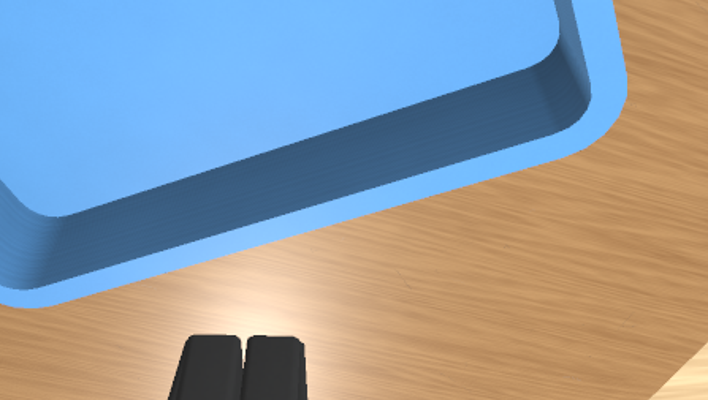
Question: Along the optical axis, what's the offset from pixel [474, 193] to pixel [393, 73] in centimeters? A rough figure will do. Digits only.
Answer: -3

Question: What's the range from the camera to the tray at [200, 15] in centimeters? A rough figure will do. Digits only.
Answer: 19

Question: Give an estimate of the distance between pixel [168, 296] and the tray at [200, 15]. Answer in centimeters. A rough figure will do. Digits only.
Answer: 12

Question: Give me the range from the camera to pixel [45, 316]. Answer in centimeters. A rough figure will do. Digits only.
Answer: 27

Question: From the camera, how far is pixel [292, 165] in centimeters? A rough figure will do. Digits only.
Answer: 21

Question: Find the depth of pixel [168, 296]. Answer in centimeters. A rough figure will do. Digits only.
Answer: 26

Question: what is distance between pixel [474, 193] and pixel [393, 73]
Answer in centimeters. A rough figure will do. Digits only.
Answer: 5

